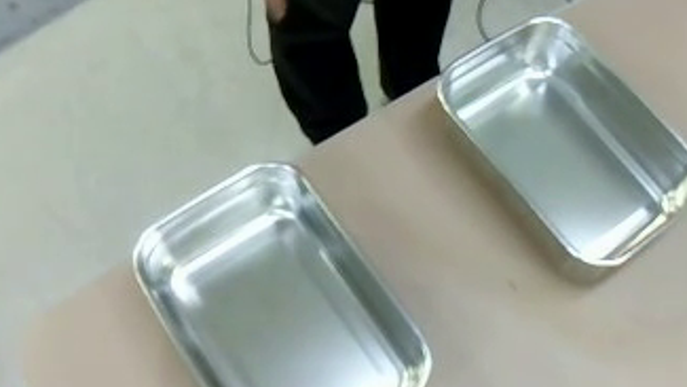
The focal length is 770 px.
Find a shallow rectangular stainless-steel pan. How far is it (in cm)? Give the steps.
Pixel: (597, 174)
Edge pixels: (492, 43), (651, 239)
Size in the image = √((651 - 492)² + (239 - 43)²) = 252 px
Physical size ≈ 18.6 cm
Depth = focal length · physical size / size in the image = 770 · 18.6 / 252 = 56.8 cm
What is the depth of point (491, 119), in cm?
58.0
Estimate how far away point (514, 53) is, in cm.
56.4
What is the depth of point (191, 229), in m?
0.51
